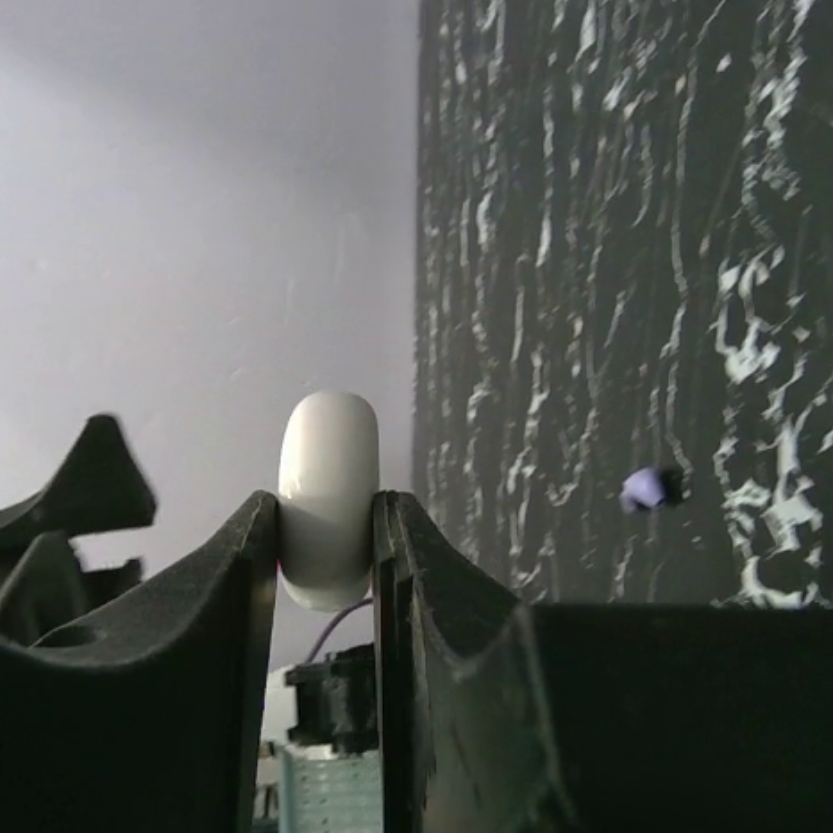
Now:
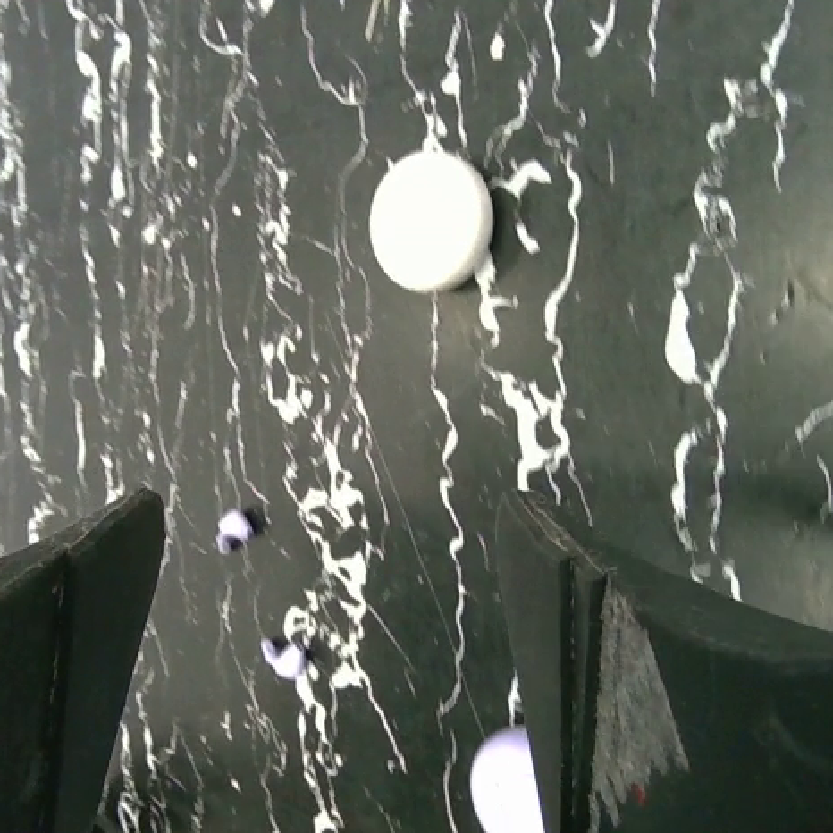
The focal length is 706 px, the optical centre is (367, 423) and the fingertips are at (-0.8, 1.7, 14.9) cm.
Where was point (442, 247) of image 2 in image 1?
out of view
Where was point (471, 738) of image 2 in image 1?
out of view
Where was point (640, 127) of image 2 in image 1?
out of view
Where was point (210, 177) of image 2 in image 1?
[698, 12]
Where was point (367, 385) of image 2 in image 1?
out of view
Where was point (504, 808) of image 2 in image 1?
out of view
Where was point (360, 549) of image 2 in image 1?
[799, 589]
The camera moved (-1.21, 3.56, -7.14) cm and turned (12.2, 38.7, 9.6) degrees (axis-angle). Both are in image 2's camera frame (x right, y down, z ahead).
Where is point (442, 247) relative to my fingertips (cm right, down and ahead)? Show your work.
Match in image 1: out of view, so can't triangulate
Depth by eye ≈ 24.6 cm
Right of the camera = (x − centre x) × depth ÷ focal length = (442 − 367) × 24.6 ÷ 706 = 2.6 cm
Down from the camera = (y − centre y) × depth ÷ focal length = (247 − 423) × 24.6 ÷ 706 = -6.1 cm
From the fingertips = (right, down, depth) − fingertips = (2.6, -6.1, 24.6) − (-0.8, 1.7, 14.9) = (3.4, -7.8, 9.7) cm
Between the fingers? no
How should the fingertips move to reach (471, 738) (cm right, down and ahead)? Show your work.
Match in image 1: out of view, so can't triangulate
Depth by eye ≈ 27.9 cm
Right of the camera ≈ 4.1 cm
Down from the camera ≈ 12.6 cm
From the fingertips = (right, down, depth) − fingertips = (4.1, 12.6, 27.9) − (-0.8, 1.7, 14.9) = (4.9, 10.9, 13.0) cm
Between the fingers? no
